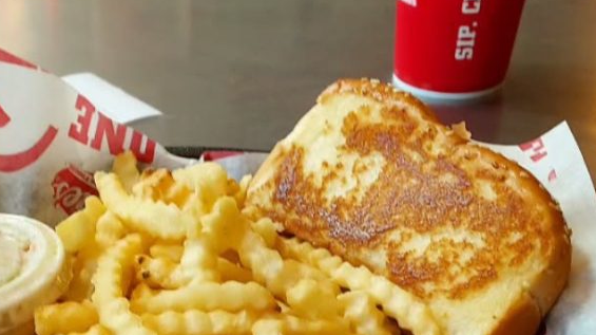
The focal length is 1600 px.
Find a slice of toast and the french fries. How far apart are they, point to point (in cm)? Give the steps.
Slice of toast: at (423, 218), depth ≈ 53.7 cm
French fries: at (215, 318), depth ≈ 48.9 cm
Gap across the image ≈ 7.9 cm
Depth gap = 53.7 − 48.9 = 4.8 cm
Total distance = √(gap across the image² + depth gap²) = √(7.9² + 4.8²) = 9.2 cm
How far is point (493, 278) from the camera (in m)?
0.51
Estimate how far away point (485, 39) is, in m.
0.67
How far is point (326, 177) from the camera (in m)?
0.56
